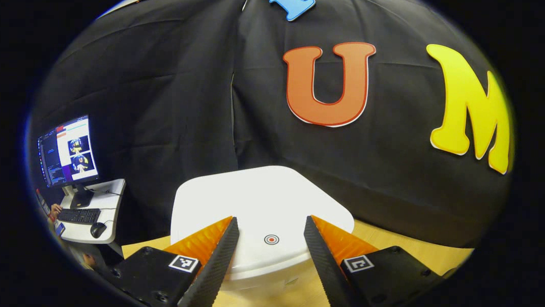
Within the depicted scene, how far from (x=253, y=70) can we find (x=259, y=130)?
277 mm

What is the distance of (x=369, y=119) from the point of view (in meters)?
0.345

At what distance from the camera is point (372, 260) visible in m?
0.057

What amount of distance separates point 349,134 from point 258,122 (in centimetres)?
34.9

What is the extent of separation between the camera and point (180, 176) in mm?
694

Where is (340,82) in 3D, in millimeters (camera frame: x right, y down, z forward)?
(181, -221, 375)

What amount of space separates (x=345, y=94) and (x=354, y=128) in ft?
0.349

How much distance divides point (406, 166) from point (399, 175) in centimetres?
3.3

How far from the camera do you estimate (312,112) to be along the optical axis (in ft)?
1.494

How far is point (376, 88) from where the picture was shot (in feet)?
1.011

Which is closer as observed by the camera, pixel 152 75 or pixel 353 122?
pixel 353 122

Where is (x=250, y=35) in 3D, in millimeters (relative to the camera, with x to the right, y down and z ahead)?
(-100, -575, 518)

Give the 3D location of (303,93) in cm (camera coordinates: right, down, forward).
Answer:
(9.4, -20.9, 46.2)

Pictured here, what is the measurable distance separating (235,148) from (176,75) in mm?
478

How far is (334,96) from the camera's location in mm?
400

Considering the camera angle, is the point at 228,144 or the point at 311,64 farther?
the point at 228,144

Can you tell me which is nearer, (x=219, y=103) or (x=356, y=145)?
(x=356, y=145)

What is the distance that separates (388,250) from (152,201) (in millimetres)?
987

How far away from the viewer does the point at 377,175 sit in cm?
35.4

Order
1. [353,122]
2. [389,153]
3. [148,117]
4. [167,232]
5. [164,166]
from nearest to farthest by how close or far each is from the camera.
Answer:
1. [389,153]
2. [353,122]
3. [148,117]
4. [164,166]
5. [167,232]

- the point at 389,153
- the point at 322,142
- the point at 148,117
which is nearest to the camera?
the point at 389,153

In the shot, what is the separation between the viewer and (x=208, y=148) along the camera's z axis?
690 millimetres

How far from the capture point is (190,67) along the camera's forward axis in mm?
547
